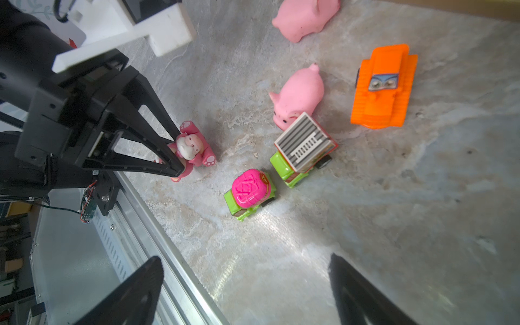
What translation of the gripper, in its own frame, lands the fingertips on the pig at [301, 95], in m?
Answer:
0.042m to the right, 0.068m up, 0.078m forward
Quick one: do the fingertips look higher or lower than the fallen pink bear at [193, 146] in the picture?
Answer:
lower
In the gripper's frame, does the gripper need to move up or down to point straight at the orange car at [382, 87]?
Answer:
up
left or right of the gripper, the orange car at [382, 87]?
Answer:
right
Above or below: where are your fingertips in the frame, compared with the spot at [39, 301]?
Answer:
above
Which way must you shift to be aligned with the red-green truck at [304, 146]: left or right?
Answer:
right
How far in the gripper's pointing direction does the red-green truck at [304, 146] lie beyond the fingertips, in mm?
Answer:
48mm
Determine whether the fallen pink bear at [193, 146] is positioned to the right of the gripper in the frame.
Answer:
nope
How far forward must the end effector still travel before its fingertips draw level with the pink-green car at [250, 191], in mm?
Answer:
55mm
